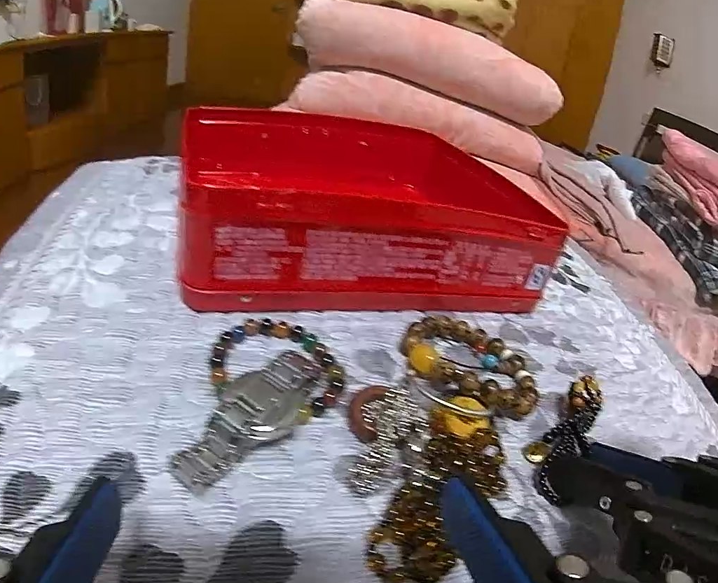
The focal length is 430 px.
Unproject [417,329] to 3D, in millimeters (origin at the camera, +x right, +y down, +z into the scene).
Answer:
(31, 19, 227)

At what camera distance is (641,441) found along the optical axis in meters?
0.211

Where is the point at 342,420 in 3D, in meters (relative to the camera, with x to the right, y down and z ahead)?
(-0.006, 0.053, 0.173)

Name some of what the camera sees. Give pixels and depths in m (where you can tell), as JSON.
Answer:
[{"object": "black bead necklace", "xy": [567, 435]}, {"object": "large wooden bead bracelet", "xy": [479, 365]}, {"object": "multicolour bead bracelet", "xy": [281, 329]}, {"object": "open red tin", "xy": [353, 232], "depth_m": 0.212}, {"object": "silver watch", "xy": [248, 414], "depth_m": 0.145}, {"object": "brown bead necklace", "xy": [423, 512]}]

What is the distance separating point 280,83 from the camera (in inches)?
135.39

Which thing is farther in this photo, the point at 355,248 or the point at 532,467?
the point at 355,248

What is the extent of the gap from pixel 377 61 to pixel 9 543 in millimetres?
1030

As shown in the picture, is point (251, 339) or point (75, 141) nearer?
point (251, 339)

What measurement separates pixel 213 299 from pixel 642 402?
0.928ft

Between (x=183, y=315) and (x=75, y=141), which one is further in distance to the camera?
(x=75, y=141)

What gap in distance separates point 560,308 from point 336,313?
0.192 metres

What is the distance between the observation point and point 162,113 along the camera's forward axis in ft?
8.158

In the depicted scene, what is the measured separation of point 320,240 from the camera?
0.209m

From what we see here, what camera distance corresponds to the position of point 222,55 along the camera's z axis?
10.926ft

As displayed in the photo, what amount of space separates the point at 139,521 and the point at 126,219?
233 mm

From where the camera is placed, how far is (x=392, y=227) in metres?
0.218

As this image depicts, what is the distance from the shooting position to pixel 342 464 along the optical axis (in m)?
0.155

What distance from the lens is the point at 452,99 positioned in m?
0.952
